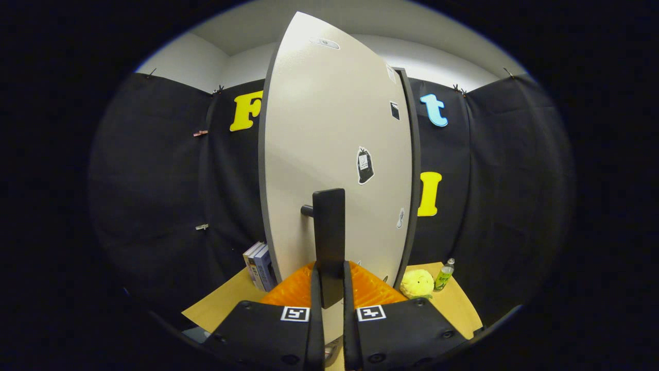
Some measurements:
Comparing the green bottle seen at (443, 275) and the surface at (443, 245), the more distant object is the surface at (443, 245).
